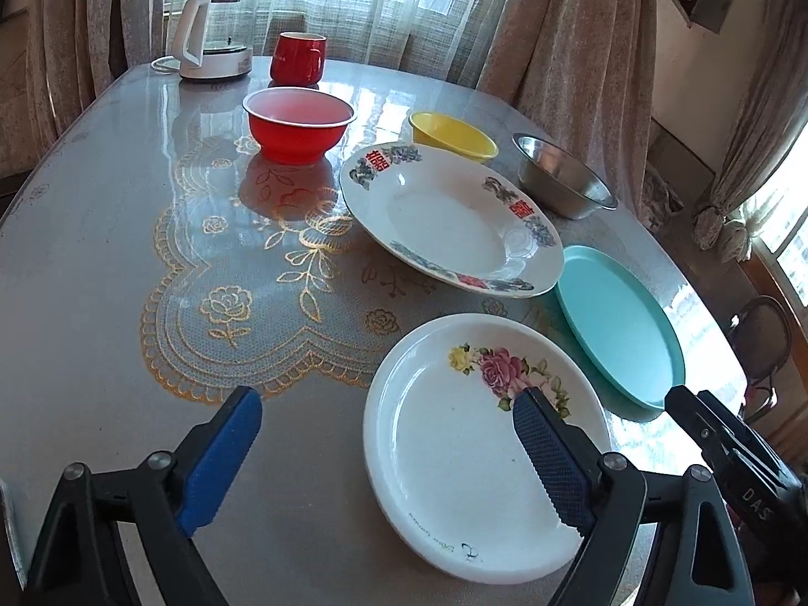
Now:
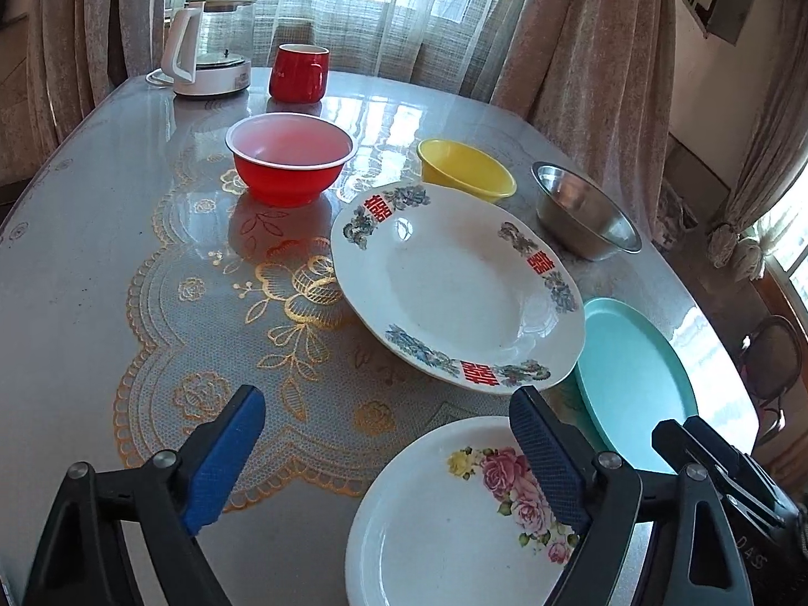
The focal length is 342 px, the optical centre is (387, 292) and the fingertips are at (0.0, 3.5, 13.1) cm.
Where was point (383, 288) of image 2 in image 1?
[385, 221]
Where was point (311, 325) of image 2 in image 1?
[322, 250]
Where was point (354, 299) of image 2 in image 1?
[362, 219]
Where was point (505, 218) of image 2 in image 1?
[489, 173]
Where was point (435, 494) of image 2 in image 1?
[440, 385]
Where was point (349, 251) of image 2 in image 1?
[355, 190]
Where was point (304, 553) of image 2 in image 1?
[321, 439]
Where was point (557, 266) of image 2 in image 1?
[536, 212]
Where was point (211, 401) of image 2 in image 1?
[235, 308]
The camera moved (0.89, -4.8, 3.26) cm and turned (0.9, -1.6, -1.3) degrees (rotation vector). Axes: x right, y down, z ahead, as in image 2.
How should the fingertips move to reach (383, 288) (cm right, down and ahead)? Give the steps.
Same point in image 1: (385, 221)
Lens distortion: small
Corrected for the turn = (385, 221) rotated by (-0.9, 1.6, 1.3) degrees = (396, 227)
Disparity in y = 227 - 288 = -61 px
Pixels from centre = 227 - 292 = -65 px
Depth = (focal length * move down - pixels from centre * move ahead) / disparity = (342 * (-4.8) - (-65) * 3.26) / (-61) = (-1641.6 - (-211.9)) / (-61) = -1429.7 / (-61) = 23.4 cm
Right of the camera = (x - centre x) * depth / focal length = (383 - 387) * 23.4 / 342 = -0.3 cm
Down from the camera = (y - centre y) * depth / focal length = (288 - 292) * 23.4 / 342 = -0.3 cm
From the fingertips = (right, down, depth) - fingertips = (-0.3, -0.3, 23.4) - (0.0, 3.5, 13.1) = (-0.3, -3.8, 10.3) cm
Between the fingers? no
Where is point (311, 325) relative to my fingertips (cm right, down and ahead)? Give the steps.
Same point in image 1: (322, 250)
Lens distortion: small
Corrected for the turn = (322, 250) rotated by (-0.9, 1.6, 1.3) degrees = (333, 254)
Disparity in y = 254 - 325 = -71 px
Pixels from centre = 254 - 292 = -38 px
Depth = (focal length * move down - pixels from centre * move ahead) / disparity = (342 * (-4.8) - (-38) * 3.26) / (-71) = (-1641.6 - (-123.88)) / (-71) = -1517.72 / (-71) = 21.4 cm
Right of the camera = (x - centre x) * depth / focal length = (311 - 387) * 21.4 / 342 = -4.8 cm
Down from the camera = (y - centre y) * depth / focal length = (325 - 292) * 21.4 / 342 = 2.1 cm
From the fingertips = (right, down, depth) - fingertips = (-4.8, 2.1, 21.4) - (0.0, 3.5, 13.1) = (-4.8, -1.4, 8.3) cm
Between the fingers? no
